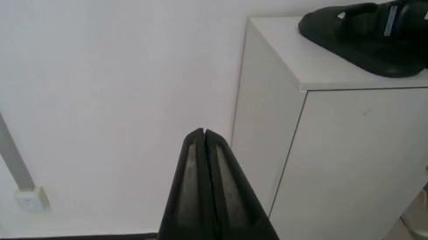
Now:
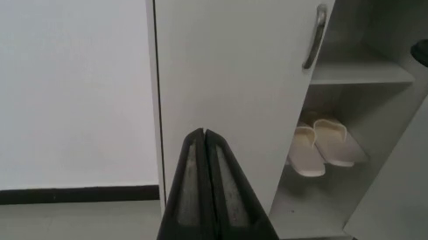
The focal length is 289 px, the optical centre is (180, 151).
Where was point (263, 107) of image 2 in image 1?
[377, 204]
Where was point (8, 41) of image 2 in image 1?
[87, 108]
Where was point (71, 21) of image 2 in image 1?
[154, 90]
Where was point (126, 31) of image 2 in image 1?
[209, 99]
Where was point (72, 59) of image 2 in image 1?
[149, 123]
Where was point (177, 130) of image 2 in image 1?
[287, 224]
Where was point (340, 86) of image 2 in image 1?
hidden
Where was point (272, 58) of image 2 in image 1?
[403, 166]
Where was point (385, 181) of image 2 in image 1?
out of view
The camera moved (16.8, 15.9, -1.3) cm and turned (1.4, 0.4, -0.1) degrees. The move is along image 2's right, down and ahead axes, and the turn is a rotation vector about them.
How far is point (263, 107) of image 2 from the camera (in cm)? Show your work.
In image 1: (377, 204)
Lens distortion: small
With the camera's turn undone = (377, 204) rotated by (-1.4, -0.4, 0.1) degrees = (375, 211)
Parallax in x = 375 - 263 = 112 px
Pixels from centre = 375 - 180 = 195 px
Depth = (focal length * move right - pixels from centre * move ahead) / parallax = (289 * 16.8 - 195 * (-1.3)) / 112 = (4855.2 - (-253.5)) / 112 = 5108.7 / 112 = 45.6 cm
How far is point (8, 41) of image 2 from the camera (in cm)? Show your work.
In image 1: (87, 108)
Lens distortion: small
With the camera's turn undone = (87, 108) rotated by (-1.4, -0.4, 0.1) degrees = (85, 115)
Parallax in x = 85 - 8 = 77 px
Pixels from centre = 85 - 180 = -95 px
Depth = (focal length * move right - pixels from centre * move ahead) / parallax = (289 * 16.8 - (-95) * (-1.3)) / 77 = (4855.2 - 123.5) / 77 = 4731.7 / 77 = 61.5 cm
